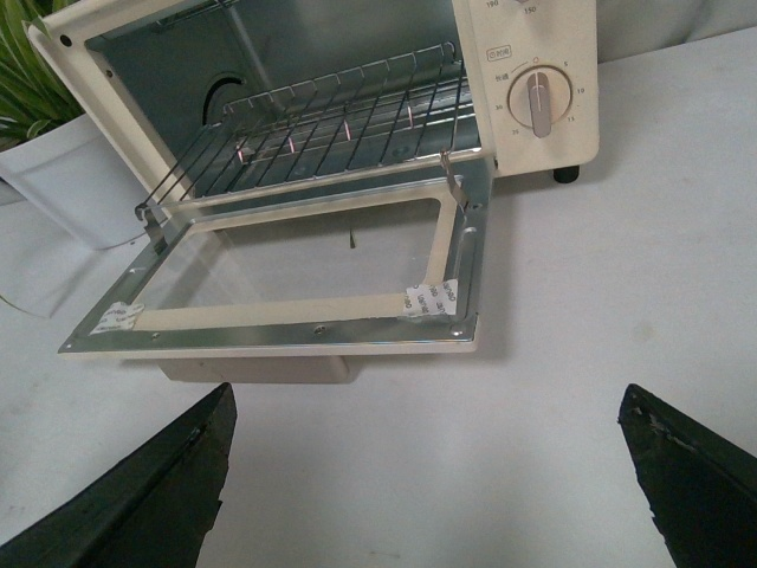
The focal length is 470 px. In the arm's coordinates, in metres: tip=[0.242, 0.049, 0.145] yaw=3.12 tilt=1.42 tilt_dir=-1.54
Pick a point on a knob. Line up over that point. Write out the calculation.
Knob: pixel (538, 97)
Going straight down, the gripper lands: below the image
Gap right in the image ≈ 0.075 m
Gap up in the image ≈ 0.213 m
Image right, in the arm's axes = (cos(yaw), sin(yaw)) = (cos(3.12), sin(3.12)) = (-1.000, 0.022)
Image up, in the arm's axes = (-sin(yaw), cos(yaw)) = (-0.022, -1.000)
Move = gap right × image right + gap up × image up = 0.075 × (-1.000, 0.022) + 0.213 × (-0.022, -1.000) = (-0.080, -0.211) m
Target = tip + move = (0.242, 0.049) + (-0.080, -0.211) = (0.162, -0.162) m
Length of the move = √((-0.080)² + (-0.211)²) = 0.226 m
Lined up before moving (within 0.02 m)? 0.226 ≥ 0.02, so no
